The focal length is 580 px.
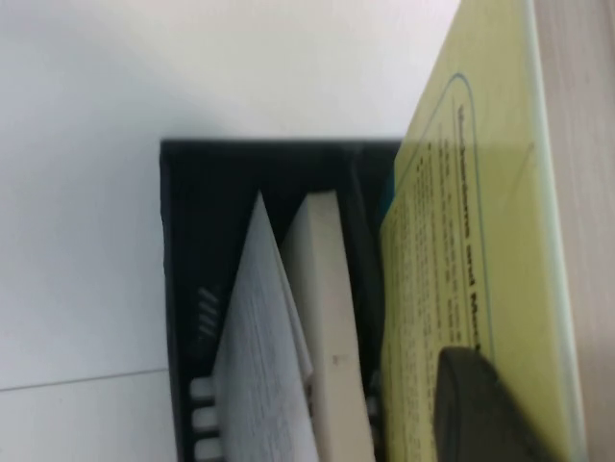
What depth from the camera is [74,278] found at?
0.323 metres

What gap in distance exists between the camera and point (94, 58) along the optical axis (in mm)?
206

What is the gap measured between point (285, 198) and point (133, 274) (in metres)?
0.111

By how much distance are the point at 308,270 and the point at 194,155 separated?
0.070 metres

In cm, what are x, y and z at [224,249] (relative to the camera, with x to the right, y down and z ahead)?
(-4.3, 0.6, 31.1)

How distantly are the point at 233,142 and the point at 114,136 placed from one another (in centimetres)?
4.8

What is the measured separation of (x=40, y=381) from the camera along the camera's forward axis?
18.30 inches

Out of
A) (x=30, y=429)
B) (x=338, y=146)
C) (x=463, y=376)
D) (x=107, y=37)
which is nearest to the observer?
(x=463, y=376)

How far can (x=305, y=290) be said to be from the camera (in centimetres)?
26.0

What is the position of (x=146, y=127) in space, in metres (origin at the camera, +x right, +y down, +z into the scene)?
(-0.064, -0.045, 0.237)

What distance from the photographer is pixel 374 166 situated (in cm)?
25.6

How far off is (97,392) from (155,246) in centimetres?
23.5

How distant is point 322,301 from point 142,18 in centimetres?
12.7

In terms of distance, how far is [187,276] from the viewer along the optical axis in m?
0.325

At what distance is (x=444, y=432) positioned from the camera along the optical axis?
101 mm

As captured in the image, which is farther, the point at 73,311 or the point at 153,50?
the point at 73,311

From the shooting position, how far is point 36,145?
0.768 ft

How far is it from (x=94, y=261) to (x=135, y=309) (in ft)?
0.216

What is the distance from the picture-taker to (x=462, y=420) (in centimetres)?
8.2

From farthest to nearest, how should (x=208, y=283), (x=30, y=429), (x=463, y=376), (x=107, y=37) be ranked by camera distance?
(x=30, y=429), (x=208, y=283), (x=107, y=37), (x=463, y=376)

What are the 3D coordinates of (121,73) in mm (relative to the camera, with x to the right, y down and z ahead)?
(-66, -60, 213)

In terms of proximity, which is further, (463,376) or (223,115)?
(223,115)

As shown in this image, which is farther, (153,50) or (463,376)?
(153,50)
